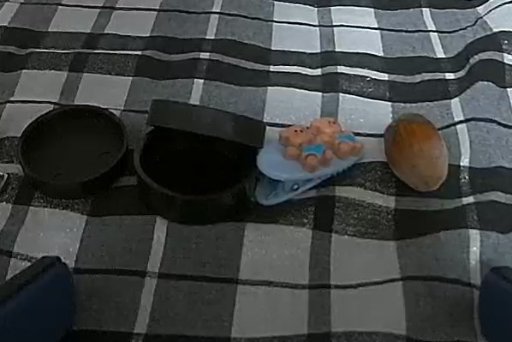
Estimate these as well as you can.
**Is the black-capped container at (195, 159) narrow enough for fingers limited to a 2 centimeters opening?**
nope

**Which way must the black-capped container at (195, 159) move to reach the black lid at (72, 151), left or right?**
left

